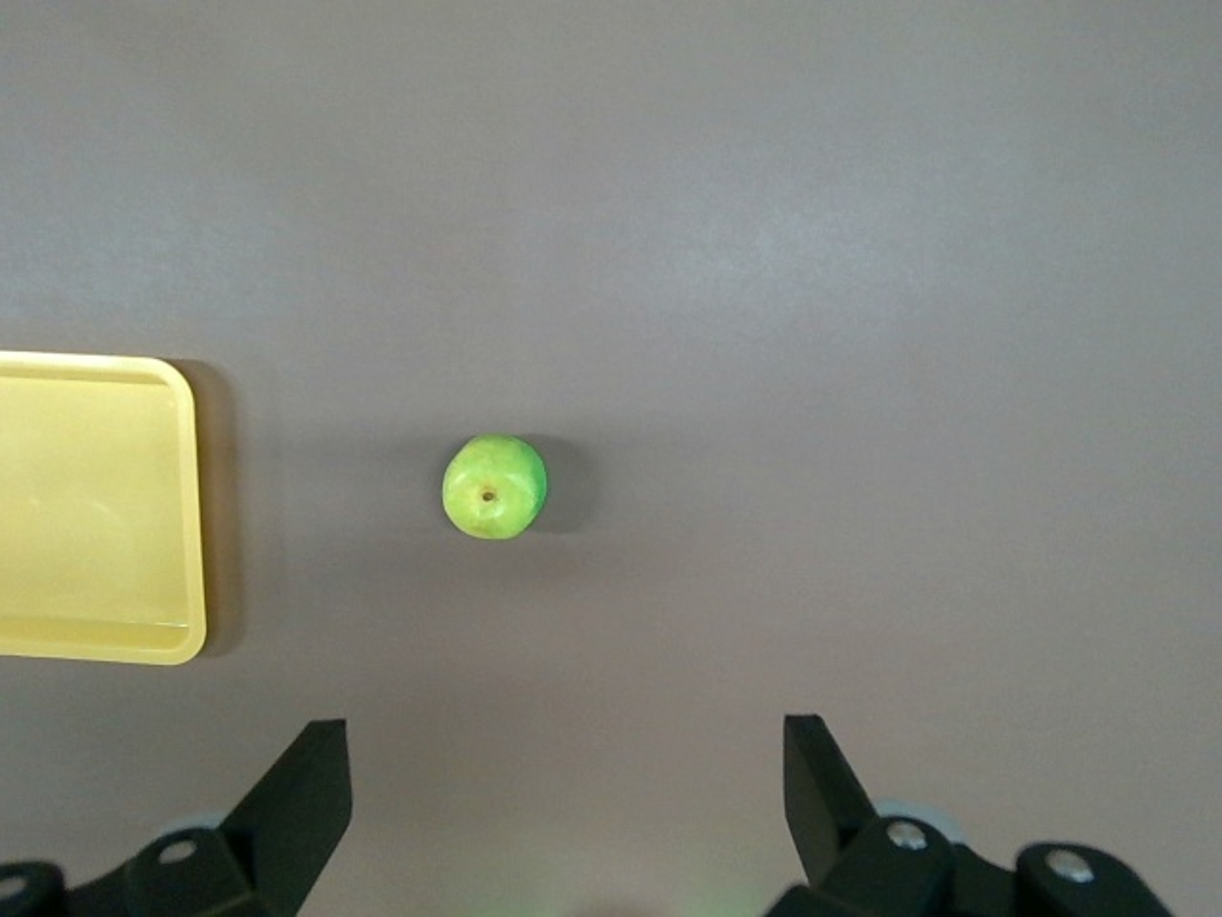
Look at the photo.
1. Please work out how wide the apple at x=497, y=486 is. (in cm) Format: JSON
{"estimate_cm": 7.8}
2. From where this photo was taken, how far away is the apple at x=497, y=486? (in cm) Format: JSON
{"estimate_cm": 54.7}
3. Let me know the depth of the tray at x=188, y=516. (in cm) Format: JSON
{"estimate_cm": 60.6}
